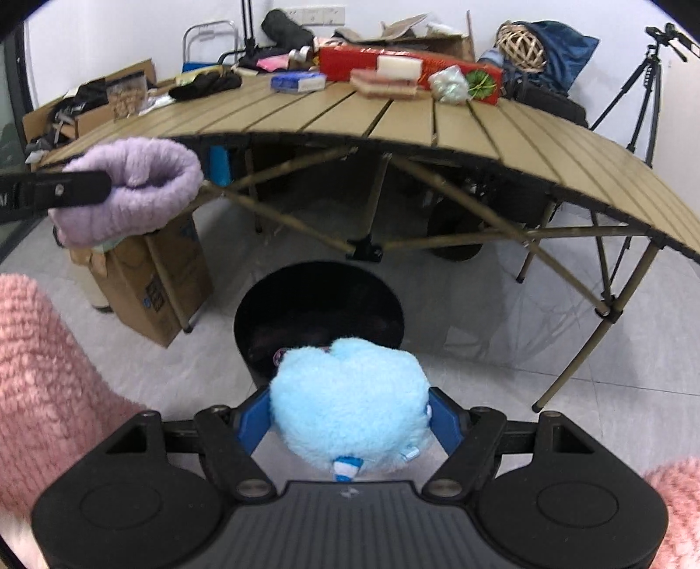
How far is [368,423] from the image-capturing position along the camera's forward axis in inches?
4.46

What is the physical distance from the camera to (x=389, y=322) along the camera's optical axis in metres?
0.452

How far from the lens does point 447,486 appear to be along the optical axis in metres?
0.058

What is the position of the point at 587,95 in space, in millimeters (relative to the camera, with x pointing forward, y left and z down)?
(833, -970, -908)

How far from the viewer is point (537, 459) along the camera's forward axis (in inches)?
2.38

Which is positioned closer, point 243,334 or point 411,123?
point 411,123

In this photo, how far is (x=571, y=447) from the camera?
69mm

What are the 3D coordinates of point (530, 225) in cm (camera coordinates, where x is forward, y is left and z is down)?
(98.3, -62.3, -31.6)

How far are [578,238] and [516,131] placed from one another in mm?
1067

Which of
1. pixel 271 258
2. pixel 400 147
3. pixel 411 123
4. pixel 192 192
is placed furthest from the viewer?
pixel 271 258

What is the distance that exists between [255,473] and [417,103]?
0.464 metres

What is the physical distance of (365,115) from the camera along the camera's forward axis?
300 millimetres

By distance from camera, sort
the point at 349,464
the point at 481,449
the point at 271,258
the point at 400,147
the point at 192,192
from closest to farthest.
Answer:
1. the point at 481,449
2. the point at 349,464
3. the point at 192,192
4. the point at 400,147
5. the point at 271,258

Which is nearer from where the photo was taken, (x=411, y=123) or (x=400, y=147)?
(x=400, y=147)

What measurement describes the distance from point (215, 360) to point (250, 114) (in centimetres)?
52.5

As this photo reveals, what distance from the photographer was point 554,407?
2.006 ft

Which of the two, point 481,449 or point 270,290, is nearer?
point 481,449

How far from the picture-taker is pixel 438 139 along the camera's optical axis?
254 mm

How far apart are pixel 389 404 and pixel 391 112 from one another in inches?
13.10

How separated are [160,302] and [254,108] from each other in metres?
0.475

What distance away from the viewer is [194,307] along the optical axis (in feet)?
2.444

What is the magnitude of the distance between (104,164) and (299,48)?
116.7 centimetres

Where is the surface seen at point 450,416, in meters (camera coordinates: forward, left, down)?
(0.104, -0.033, 0.034)
